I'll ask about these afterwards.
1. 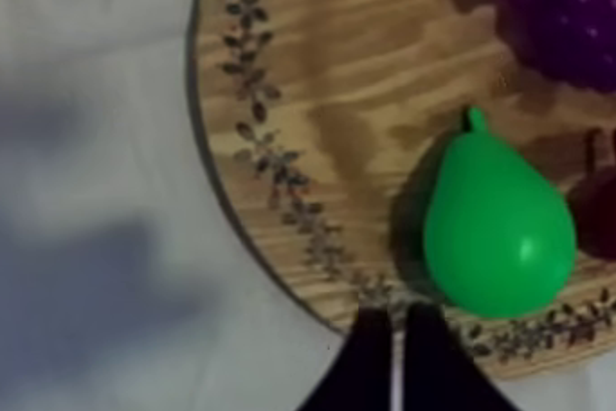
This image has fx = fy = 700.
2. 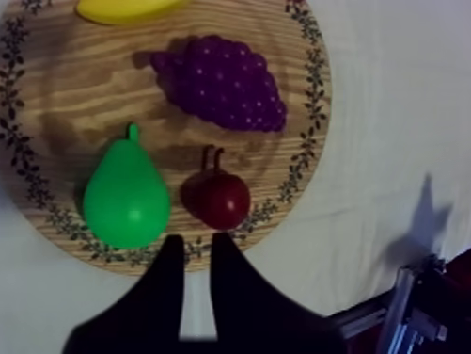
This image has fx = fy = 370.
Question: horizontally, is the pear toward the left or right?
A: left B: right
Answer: A: left

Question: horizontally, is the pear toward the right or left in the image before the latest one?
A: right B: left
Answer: A: right

